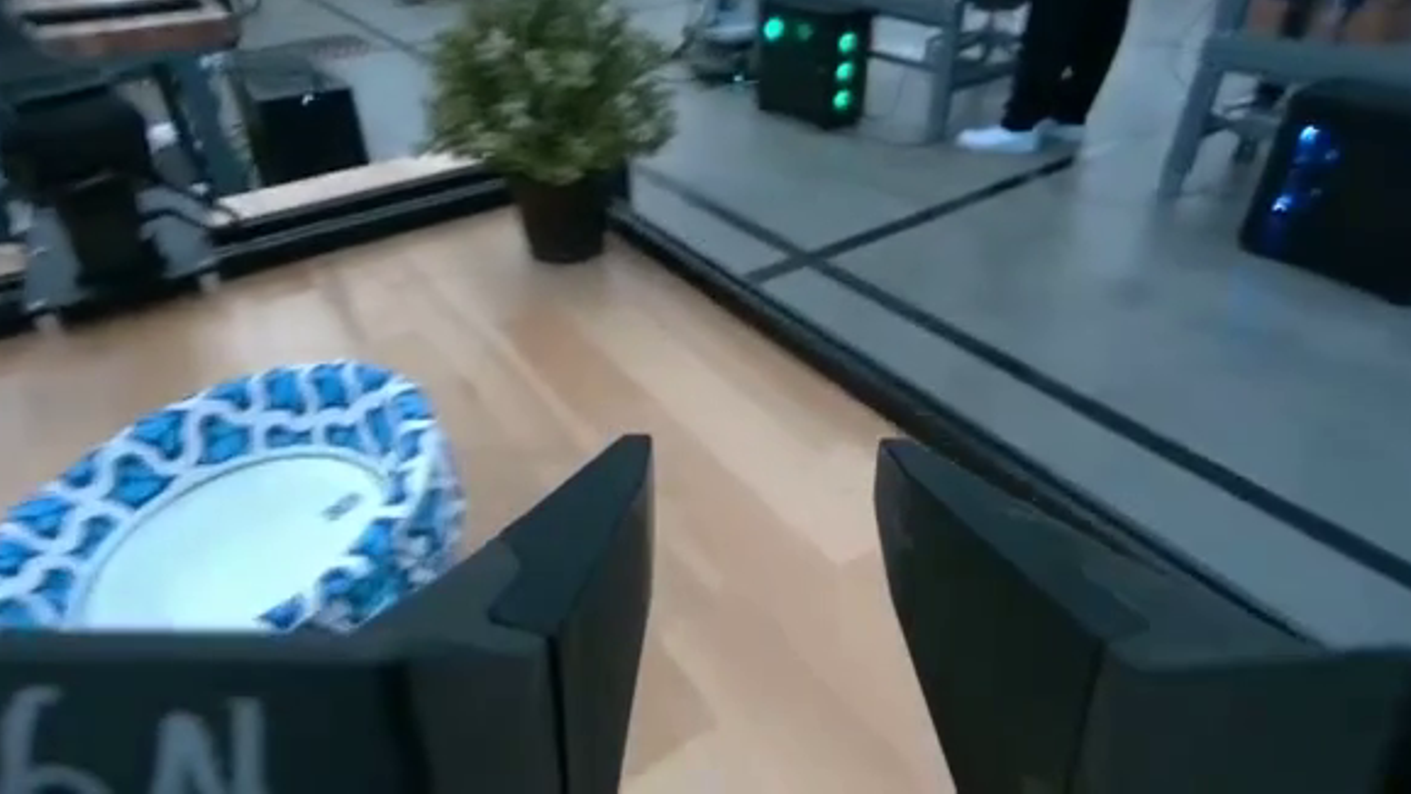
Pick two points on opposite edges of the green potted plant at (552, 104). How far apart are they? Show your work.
Real span ≈ 15.2 cm
Edges: (464, 12), (618, 172)
Span in pixels = sqrt((618 - 464)^2 + (172 - 12)^2) = 222 px
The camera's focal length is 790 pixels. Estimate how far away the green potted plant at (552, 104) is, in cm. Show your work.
Depth = focal length * real span / span in pixels = 790 * 15.2 / 222 = 54.1 cm
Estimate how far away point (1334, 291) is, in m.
2.347
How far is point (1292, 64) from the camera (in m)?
2.665
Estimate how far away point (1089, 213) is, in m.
2.838
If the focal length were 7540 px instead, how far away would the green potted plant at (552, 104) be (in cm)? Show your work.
Depth = focal length * real span / span in pixels = 7540 * 15.2 / 222 = 516.3 cm
